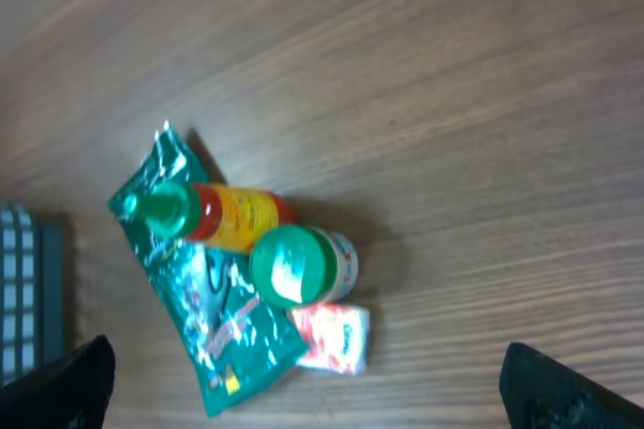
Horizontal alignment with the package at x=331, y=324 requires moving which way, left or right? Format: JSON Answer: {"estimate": "right"}
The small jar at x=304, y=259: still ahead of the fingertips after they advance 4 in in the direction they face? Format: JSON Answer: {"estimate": true}
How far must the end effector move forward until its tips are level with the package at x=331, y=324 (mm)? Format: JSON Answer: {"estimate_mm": 205}
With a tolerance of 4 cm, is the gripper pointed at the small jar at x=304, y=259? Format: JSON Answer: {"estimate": false}
